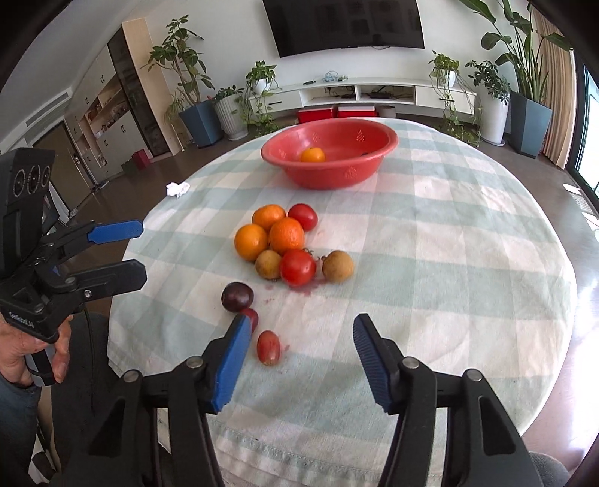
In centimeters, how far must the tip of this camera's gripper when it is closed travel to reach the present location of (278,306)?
7.2

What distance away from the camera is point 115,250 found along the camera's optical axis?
1.428 metres

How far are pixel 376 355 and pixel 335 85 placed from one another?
2.066m

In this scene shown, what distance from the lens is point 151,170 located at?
2464 mm

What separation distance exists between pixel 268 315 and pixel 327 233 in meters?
0.108

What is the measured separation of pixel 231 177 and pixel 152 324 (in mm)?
289

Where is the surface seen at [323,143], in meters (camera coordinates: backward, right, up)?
(-0.368, 0.042, 0.207)

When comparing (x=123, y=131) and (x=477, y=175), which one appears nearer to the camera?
(x=477, y=175)

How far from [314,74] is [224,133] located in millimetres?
1247

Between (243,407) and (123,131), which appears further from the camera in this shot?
(123,131)

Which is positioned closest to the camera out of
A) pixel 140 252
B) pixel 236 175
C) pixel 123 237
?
pixel 123 237

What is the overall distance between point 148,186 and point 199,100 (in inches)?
45.62

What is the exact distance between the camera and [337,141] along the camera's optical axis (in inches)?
14.27

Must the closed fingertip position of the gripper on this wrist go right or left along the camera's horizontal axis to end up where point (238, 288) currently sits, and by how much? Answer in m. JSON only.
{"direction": "left", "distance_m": 0.055}

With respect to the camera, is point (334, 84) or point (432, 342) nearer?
point (432, 342)

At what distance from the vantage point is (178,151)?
2595mm

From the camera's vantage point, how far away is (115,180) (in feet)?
10.000

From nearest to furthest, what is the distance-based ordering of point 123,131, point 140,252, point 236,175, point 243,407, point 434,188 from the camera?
point 243,407
point 434,188
point 140,252
point 236,175
point 123,131

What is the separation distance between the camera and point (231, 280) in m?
0.229

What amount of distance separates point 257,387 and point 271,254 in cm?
11.6

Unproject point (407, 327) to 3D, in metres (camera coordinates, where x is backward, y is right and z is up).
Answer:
(-0.158, 0.083, -0.052)

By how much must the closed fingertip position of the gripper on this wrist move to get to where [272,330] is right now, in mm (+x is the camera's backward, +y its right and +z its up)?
(-53, -24, -22)

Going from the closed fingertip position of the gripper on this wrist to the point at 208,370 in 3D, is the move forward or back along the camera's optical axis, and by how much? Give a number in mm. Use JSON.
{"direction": "back", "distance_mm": 58}

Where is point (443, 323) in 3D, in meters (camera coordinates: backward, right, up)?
(-0.151, 0.114, -0.050)

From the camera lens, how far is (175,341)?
18.8cm

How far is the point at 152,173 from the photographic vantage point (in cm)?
235.6

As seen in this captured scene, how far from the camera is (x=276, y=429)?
12.5 centimetres
